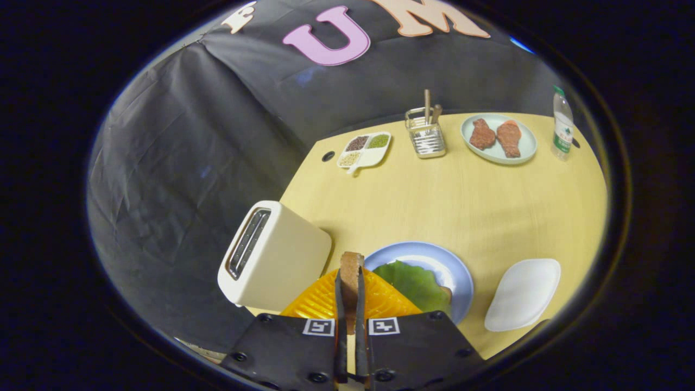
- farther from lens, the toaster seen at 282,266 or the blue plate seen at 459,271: The toaster.
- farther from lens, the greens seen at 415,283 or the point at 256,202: The point at 256,202.
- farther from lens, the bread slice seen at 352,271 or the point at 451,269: The point at 451,269.
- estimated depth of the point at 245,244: 26.5 cm.
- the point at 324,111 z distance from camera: 67.1 cm.
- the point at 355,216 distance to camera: 40.1 cm.
